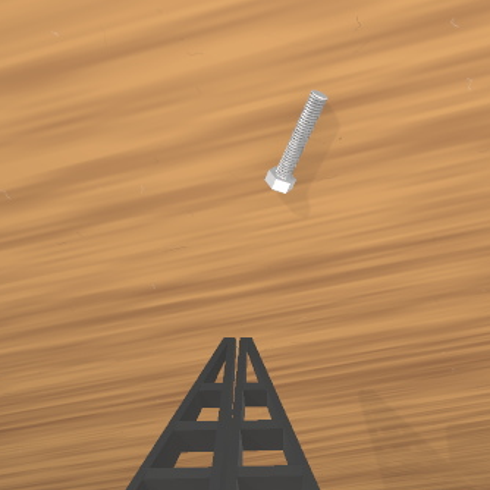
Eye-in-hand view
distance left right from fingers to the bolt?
right 0.7 in

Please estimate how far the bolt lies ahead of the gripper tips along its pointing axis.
2.3 in

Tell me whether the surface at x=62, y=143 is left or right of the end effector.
left

